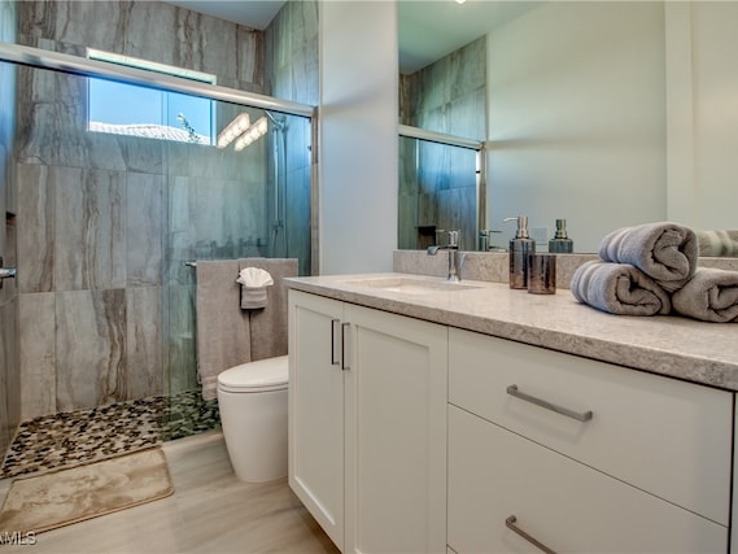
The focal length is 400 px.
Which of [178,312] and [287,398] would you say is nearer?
[287,398]

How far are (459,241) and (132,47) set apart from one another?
256 cm

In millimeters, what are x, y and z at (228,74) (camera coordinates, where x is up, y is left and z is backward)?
(1511, 1049, -3005)

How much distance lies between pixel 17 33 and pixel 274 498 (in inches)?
114

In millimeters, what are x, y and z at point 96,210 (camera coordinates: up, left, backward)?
(413, 1704, -2498)

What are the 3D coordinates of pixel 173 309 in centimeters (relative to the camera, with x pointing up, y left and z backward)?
(-17, 103, -210)

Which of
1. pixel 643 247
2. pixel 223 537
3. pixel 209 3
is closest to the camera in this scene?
pixel 643 247

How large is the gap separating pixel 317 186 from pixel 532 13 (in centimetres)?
134

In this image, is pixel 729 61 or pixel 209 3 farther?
pixel 209 3

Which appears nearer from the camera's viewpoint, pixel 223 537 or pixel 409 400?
pixel 409 400

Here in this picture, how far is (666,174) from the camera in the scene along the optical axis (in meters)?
1.08

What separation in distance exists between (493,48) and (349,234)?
1.05 meters

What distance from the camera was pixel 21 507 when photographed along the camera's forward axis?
1512mm

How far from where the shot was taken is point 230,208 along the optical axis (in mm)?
2265

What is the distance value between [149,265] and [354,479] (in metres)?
2.19

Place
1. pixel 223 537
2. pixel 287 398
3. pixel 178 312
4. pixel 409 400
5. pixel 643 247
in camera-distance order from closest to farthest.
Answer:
pixel 643 247
pixel 409 400
pixel 223 537
pixel 287 398
pixel 178 312

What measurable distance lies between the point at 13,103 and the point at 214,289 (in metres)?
1.52

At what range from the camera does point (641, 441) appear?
1.73ft

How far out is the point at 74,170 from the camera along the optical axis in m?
2.42

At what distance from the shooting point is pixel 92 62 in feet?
5.86

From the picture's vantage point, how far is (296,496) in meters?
1.61

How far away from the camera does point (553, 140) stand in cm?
136

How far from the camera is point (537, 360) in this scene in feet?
2.14
